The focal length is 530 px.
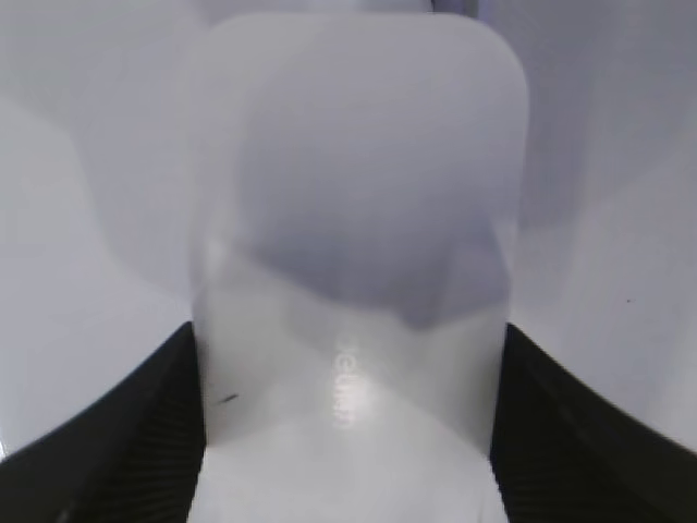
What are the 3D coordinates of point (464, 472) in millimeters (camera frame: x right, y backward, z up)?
(26, -121, -52)

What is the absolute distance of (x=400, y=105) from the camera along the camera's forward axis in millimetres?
94

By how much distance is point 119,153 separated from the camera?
170 millimetres

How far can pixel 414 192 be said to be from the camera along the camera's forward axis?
98 millimetres

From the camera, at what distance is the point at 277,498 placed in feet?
0.400

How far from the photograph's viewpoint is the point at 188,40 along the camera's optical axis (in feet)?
0.533

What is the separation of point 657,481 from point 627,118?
16.1 cm

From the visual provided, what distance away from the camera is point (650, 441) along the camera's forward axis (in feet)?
0.240

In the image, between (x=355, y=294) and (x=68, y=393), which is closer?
(x=355, y=294)

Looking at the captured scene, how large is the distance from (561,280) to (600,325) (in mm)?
28

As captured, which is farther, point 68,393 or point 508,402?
point 68,393

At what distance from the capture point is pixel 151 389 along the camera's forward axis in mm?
88

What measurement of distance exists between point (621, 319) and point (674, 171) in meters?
0.061

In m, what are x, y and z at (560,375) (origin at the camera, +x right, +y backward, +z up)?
(0.036, -0.092, -0.023)

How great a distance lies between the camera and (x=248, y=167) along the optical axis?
96 mm

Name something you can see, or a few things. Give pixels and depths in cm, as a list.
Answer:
- eraser [349,218]: 9.8 cm

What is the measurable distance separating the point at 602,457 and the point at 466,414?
46 mm

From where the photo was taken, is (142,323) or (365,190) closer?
(365,190)
